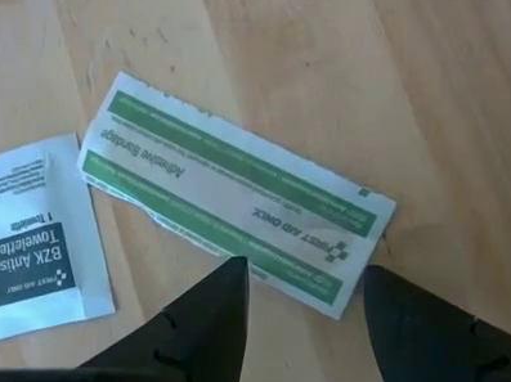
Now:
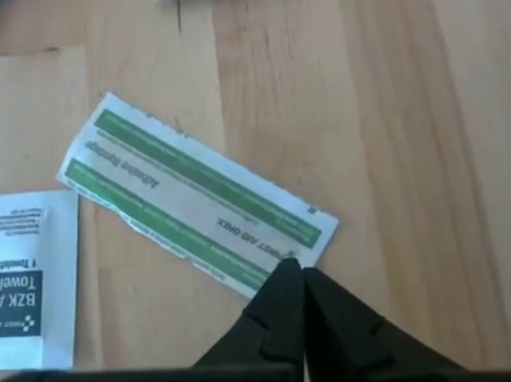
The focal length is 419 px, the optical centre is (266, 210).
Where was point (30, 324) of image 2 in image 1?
[62, 278]
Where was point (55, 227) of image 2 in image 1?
[60, 174]
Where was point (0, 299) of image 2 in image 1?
[26, 259]
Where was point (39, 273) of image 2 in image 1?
[57, 225]
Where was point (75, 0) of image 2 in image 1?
out of view
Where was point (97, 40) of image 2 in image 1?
out of view
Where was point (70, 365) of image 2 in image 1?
[112, 311]
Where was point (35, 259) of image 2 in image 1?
[49, 212]
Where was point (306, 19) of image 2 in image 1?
out of view
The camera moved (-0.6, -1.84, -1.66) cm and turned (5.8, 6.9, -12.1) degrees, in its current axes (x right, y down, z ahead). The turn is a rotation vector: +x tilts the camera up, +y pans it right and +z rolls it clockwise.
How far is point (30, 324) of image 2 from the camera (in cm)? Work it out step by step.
Same point in image 1: (62, 278)
Lens distortion: small
Corrected for the turn = (62, 278) rotated by (-5.8, -6.9, 12.1) degrees = (-24, 274)
Parallax in x = -24 - 30 = -54 px
Pixels from centre = -24 - 266 = -290 px
Depth = (focal length × move right - pixels from centre × move ahead) / parallax = (419 × (-0.6) - (-290) × (-1.66)) / (-54) = (-251.4 - 481.4) / (-54) = -732.8 / (-54) = 13.6 cm
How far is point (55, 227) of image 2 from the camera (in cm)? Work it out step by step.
Same point in image 1: (60, 174)
Lens distortion: small
Corrected for the turn = (60, 174) rotated by (-5.8, -6.9, 12.1) degrees = (4, 165)
Parallax in y = 165 - 227 = -62 px
Pixels from centre = 165 - 210 = -45 px
Depth = (focal length × move down - pixels from centre × move ahead) / parallax = (419 × (-1.84) - (-45) × (-1.66)) / (-62) = (-770.96 - 74.7) / (-62) = -845.66 / (-62) = 13.6 cm
